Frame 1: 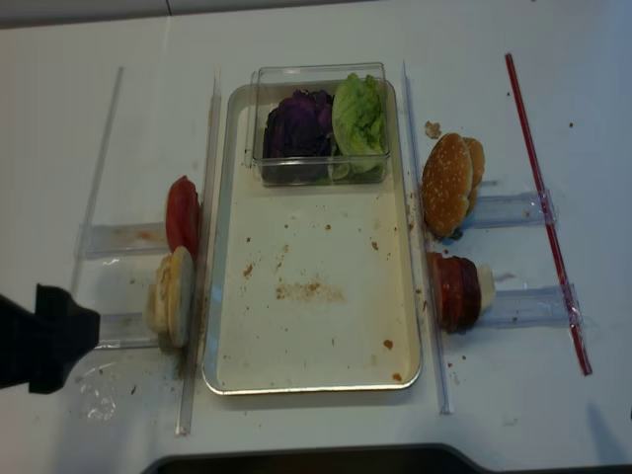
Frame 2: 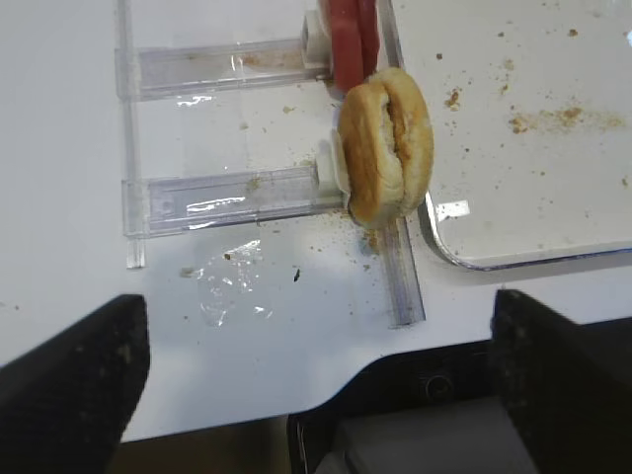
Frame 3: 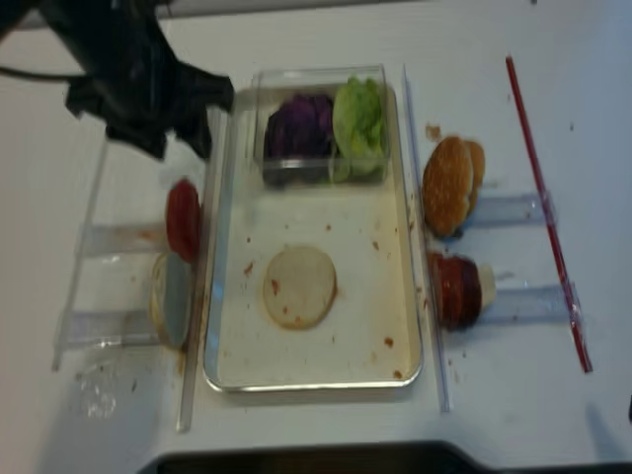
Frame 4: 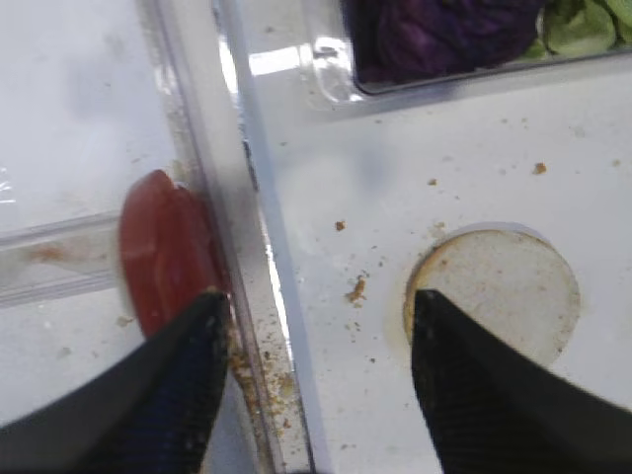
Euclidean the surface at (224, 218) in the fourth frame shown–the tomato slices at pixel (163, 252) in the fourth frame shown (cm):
7
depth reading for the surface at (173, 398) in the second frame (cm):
30
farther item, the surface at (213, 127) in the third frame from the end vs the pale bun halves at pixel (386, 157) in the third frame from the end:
surface at (213, 127) in the third frame from the end
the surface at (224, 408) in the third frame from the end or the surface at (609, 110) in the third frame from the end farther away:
surface at (609, 110) in the third frame from the end
